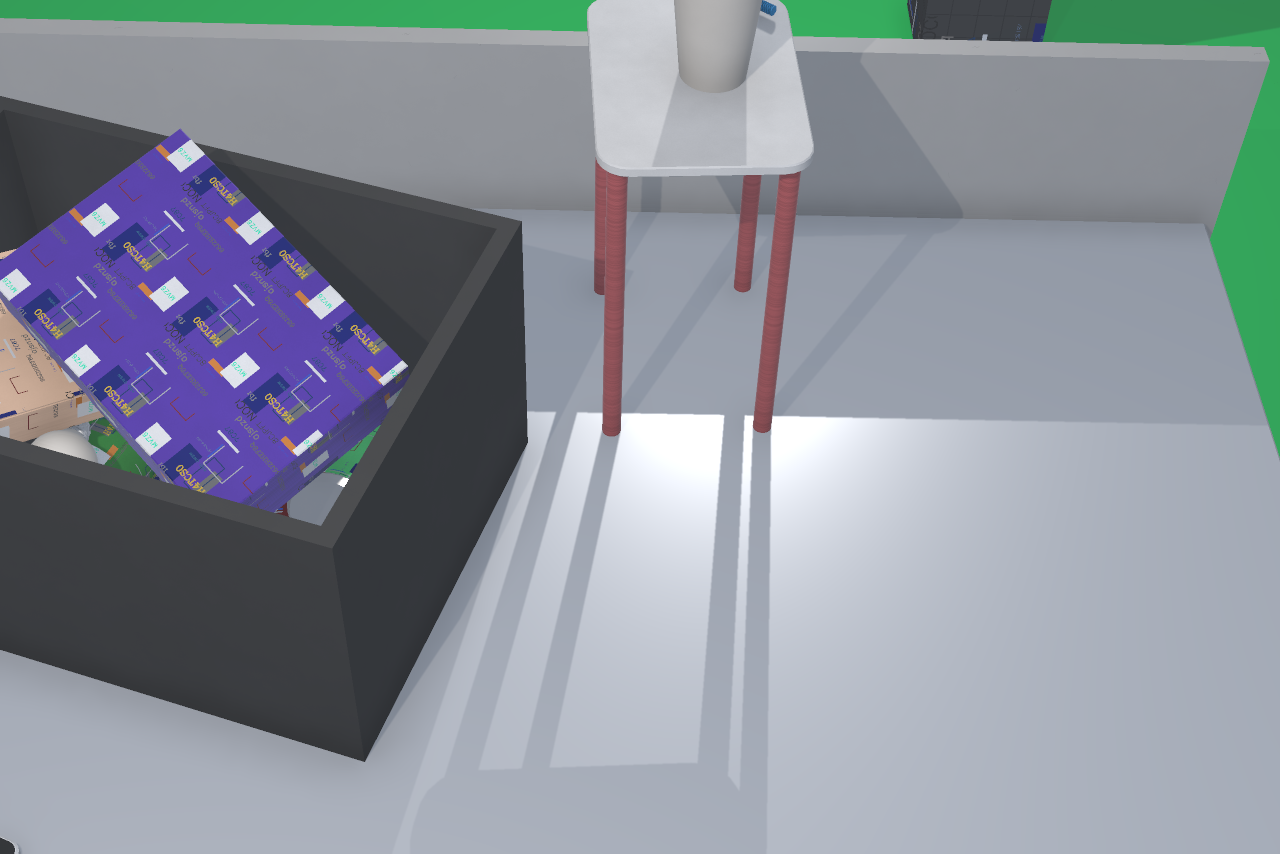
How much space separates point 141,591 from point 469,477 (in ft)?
0.787

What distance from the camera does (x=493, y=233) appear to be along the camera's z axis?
4.010 feet

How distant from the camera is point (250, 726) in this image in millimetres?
1205

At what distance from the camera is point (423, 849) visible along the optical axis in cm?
114.7

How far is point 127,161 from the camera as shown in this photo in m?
1.288

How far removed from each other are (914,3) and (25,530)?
209.6 centimetres

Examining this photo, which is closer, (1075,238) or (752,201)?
(752,201)

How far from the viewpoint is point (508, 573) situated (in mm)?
1299

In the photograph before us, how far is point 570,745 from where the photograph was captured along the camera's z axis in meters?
1.202

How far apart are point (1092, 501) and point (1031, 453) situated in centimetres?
6.1

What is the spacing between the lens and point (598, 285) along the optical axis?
149.2cm

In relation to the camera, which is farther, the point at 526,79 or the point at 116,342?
the point at 526,79

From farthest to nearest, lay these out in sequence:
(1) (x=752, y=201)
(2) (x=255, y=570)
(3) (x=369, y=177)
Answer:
(3) (x=369, y=177) > (1) (x=752, y=201) > (2) (x=255, y=570)

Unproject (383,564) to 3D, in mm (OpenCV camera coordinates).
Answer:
(-158, 85, 1124)

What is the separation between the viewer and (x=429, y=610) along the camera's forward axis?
4.083ft

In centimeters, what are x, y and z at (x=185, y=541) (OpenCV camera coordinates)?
(-26.7, 6.7, 107.2)

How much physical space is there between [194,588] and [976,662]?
0.528 m
